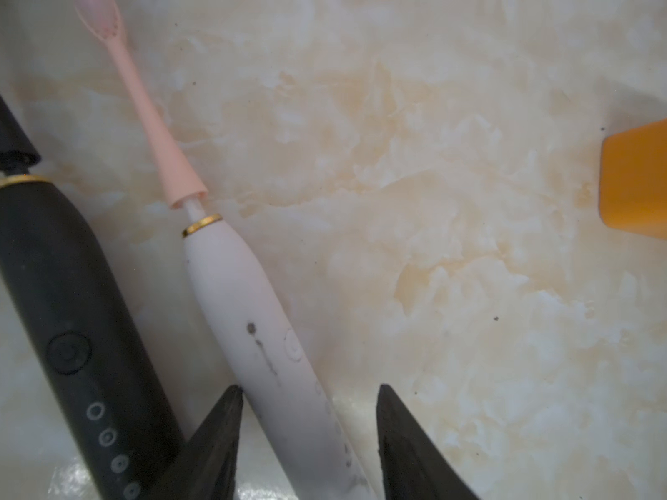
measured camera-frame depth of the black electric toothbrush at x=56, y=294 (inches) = 2.9
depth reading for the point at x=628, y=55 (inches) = 6.9
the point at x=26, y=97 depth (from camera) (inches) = 3.3
